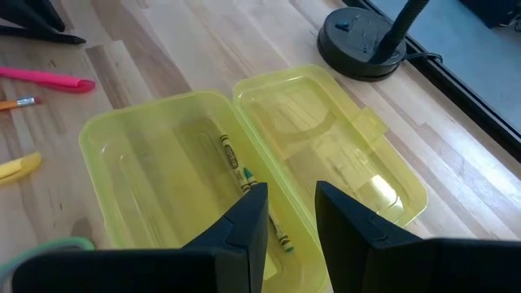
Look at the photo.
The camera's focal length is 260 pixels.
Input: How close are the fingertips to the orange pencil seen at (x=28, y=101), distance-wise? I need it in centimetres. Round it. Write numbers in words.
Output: Thirty-two centimetres
